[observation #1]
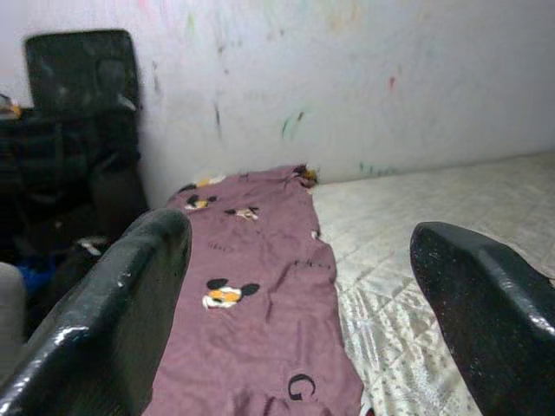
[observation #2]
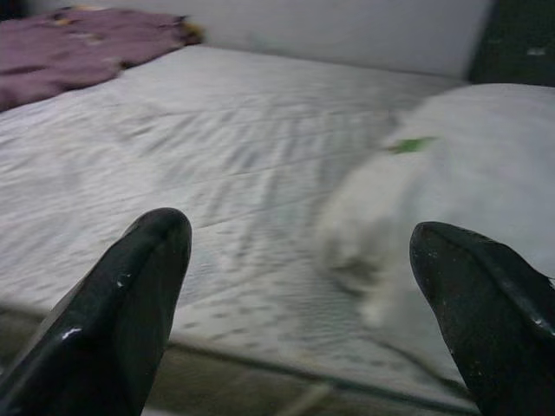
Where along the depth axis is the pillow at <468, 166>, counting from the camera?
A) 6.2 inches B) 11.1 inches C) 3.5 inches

B

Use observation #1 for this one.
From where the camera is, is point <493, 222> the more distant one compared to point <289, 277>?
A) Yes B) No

A

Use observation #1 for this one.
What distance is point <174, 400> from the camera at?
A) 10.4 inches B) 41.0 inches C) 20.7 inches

C

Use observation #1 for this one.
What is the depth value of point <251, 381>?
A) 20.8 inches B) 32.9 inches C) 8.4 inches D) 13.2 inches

A

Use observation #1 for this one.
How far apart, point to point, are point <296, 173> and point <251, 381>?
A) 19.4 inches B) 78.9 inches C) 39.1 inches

C

